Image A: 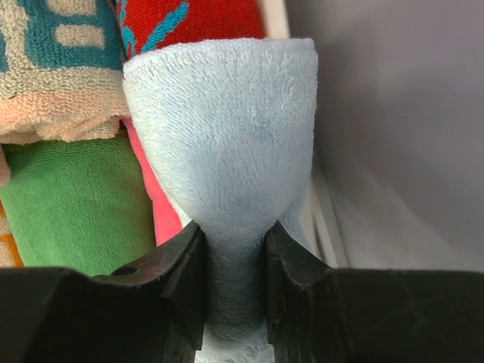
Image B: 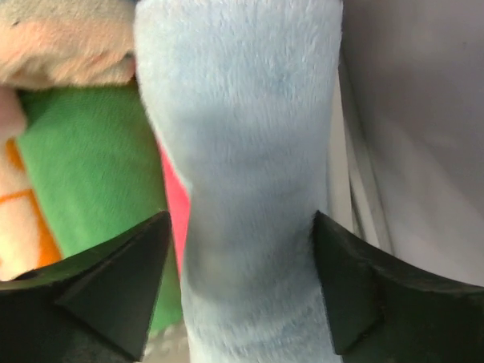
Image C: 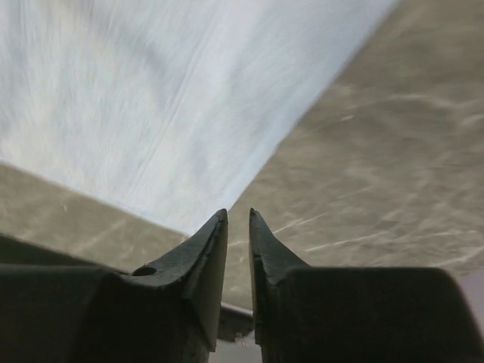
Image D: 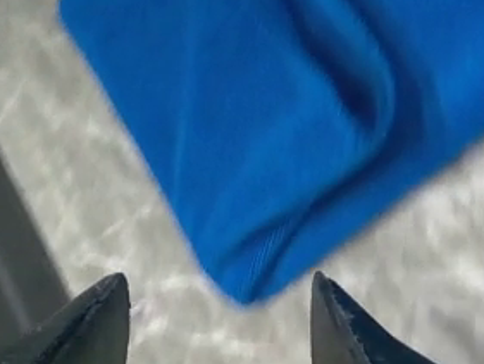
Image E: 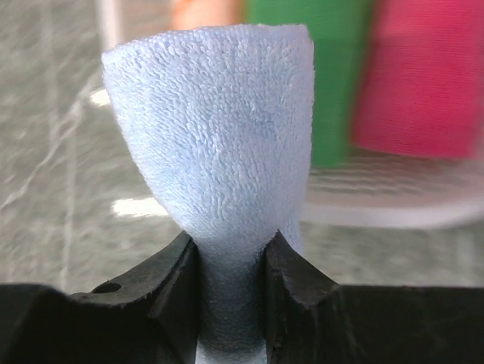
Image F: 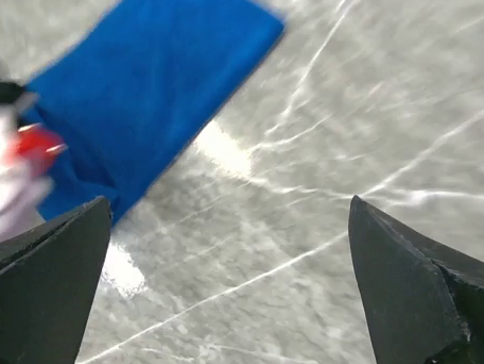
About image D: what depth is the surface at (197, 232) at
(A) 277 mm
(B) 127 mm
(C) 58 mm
(A)
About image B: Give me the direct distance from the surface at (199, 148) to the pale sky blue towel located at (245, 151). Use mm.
17 mm
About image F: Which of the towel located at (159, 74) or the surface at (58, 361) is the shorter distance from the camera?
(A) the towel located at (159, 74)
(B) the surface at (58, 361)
(B)
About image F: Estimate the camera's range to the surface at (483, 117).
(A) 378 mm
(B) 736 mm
(A)
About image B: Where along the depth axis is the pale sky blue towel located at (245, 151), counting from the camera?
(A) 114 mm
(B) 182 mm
(A)
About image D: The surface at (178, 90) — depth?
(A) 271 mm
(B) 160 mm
(A)
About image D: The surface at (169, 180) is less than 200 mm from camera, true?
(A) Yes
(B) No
(B)
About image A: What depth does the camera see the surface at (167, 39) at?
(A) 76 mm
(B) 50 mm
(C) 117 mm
(C)
